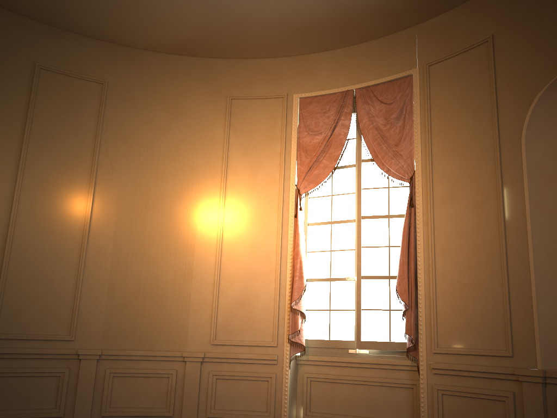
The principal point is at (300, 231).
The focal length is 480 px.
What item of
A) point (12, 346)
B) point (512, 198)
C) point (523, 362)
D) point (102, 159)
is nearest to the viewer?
point (523, 362)

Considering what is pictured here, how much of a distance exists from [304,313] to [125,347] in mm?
1853

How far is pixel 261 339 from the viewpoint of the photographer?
4958 millimetres

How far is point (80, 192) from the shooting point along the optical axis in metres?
5.04

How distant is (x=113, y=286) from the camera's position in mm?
4976

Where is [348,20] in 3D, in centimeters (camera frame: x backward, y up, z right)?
(-496, 217, 50)

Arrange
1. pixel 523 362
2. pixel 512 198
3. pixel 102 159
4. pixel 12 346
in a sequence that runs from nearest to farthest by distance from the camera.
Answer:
pixel 523 362
pixel 512 198
pixel 12 346
pixel 102 159

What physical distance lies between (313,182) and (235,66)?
175 cm

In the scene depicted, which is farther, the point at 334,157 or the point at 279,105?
the point at 279,105

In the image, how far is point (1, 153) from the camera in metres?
4.73

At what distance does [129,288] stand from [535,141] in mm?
4085

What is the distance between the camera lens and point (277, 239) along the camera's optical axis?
517 centimetres

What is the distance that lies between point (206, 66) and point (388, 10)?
2.19 m

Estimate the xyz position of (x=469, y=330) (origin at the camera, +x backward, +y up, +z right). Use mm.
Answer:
(-4051, -834, 1414)

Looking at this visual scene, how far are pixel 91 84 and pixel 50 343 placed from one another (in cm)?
277

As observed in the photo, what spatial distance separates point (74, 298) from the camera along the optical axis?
483 centimetres

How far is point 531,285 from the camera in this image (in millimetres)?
3709

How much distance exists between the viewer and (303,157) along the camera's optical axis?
17.4ft

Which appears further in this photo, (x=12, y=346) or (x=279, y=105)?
(x=279, y=105)

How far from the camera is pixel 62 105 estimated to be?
16.8 feet

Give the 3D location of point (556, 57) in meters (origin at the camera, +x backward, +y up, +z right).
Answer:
(-3.81, 1.37, 2.02)

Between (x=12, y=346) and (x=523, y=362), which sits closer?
(x=523, y=362)

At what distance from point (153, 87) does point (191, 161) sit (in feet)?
3.23
